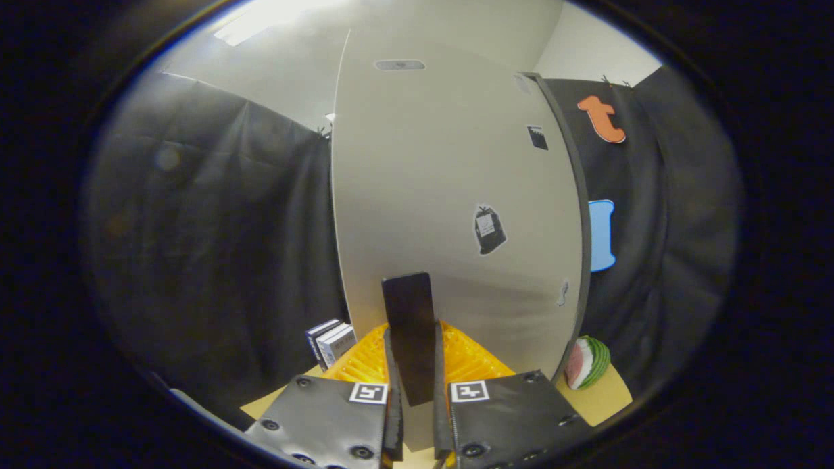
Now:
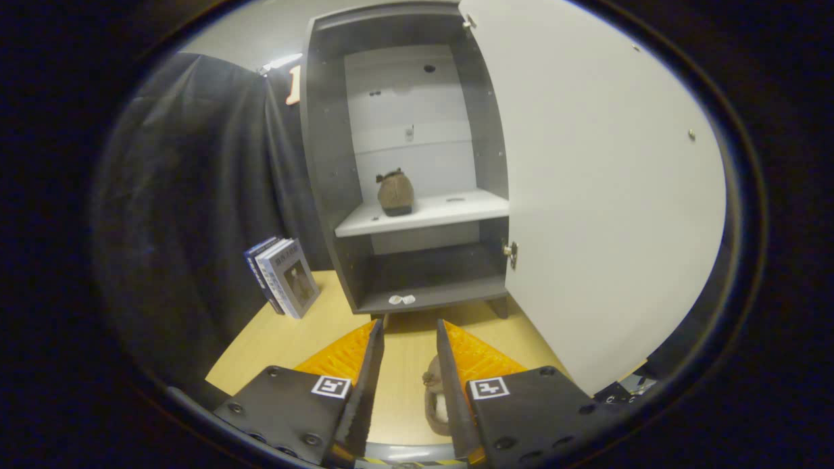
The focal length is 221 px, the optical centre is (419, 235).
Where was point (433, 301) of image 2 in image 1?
hidden
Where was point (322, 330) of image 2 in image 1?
hidden
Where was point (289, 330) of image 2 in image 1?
hidden
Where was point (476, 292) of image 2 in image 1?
hidden
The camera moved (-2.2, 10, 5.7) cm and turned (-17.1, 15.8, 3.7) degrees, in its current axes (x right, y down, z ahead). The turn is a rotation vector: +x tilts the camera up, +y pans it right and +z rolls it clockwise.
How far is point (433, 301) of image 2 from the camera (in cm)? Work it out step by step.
In image 1: hidden, so can't triangulate
Depth ~ 33.7 cm
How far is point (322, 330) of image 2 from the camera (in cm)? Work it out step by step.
In image 1: hidden, so can't triangulate
Depth ~ 38.6 cm
